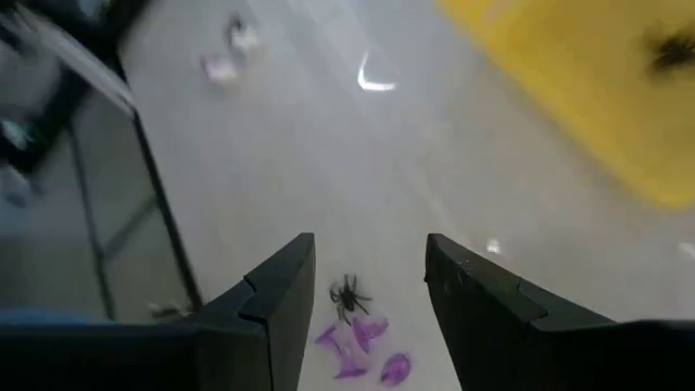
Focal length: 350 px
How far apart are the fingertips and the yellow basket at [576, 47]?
My estimate: 6.9 inches.

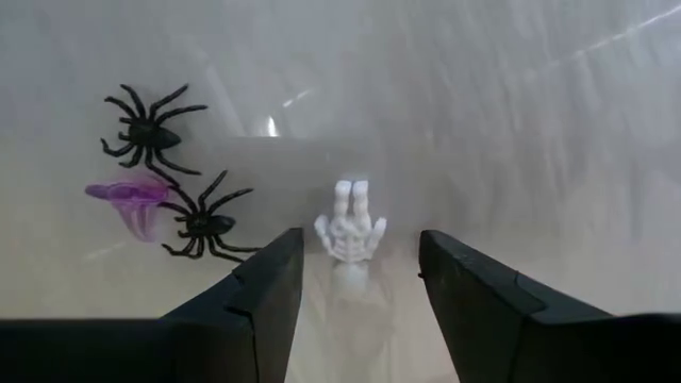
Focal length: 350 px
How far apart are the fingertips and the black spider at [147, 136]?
My estimate: 3.0 inches.

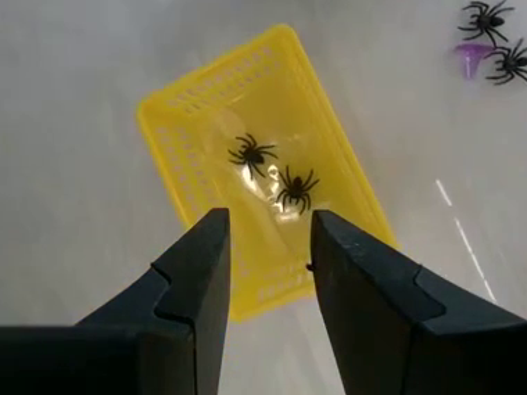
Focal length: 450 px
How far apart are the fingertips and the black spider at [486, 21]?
My estimate: 10.2 inches.

